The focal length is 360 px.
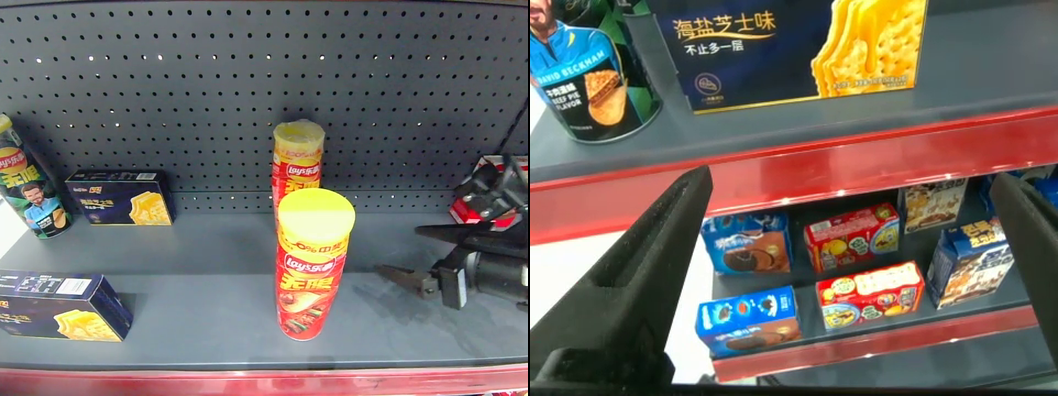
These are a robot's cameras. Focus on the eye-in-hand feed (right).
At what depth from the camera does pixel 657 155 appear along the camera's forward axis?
0.237 metres

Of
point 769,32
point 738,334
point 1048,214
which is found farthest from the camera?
point 738,334

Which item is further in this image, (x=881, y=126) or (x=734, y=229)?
(x=734, y=229)

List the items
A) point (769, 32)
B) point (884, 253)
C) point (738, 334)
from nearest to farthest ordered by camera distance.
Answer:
point (769, 32), point (738, 334), point (884, 253)

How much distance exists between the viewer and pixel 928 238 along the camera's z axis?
24.97 inches

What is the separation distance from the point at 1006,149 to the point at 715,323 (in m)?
0.408

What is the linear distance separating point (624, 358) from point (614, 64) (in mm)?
199

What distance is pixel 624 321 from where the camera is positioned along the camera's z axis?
0.246 ft

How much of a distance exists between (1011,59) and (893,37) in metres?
0.113

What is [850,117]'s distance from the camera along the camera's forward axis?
23.7 centimetres

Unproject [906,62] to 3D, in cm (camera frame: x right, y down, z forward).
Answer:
(7.6, -9.1, 23.6)

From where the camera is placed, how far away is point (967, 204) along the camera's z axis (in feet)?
2.152

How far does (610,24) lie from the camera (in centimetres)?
21.3

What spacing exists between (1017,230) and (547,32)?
0.784ft

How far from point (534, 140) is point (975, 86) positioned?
308 mm

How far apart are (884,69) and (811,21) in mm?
59

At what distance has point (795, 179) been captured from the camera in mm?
239

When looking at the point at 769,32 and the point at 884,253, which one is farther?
the point at 884,253

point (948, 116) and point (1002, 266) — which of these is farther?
point (1002, 266)

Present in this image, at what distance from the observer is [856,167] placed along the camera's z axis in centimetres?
23.8

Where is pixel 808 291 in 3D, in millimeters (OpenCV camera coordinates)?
(23, 156, 594)

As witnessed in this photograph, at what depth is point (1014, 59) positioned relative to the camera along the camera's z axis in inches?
10.40

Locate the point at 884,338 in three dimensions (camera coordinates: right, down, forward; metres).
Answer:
(0.139, 0.214, 0.536)
